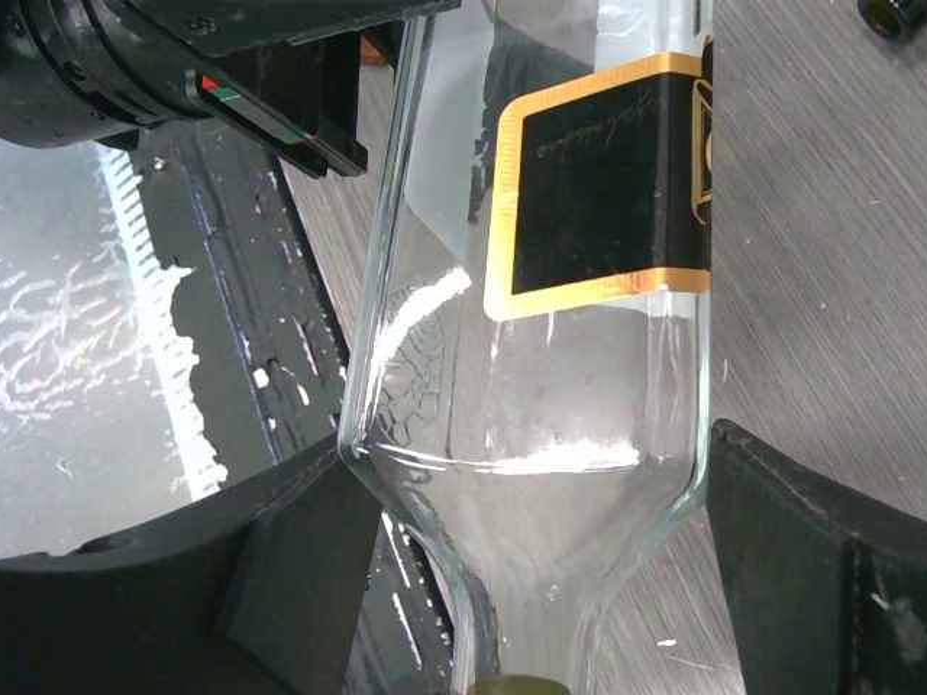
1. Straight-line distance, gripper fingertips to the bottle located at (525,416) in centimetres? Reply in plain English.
Around 3.5 cm, I'd say.
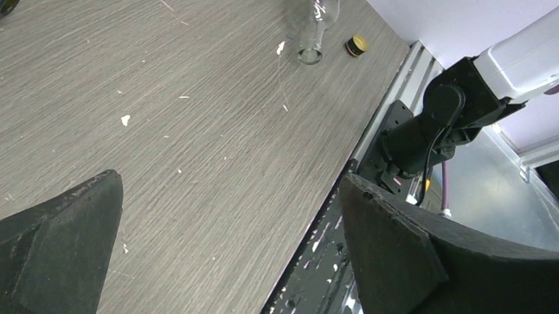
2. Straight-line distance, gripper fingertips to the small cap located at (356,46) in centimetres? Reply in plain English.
Around 44.7 cm, I'd say.
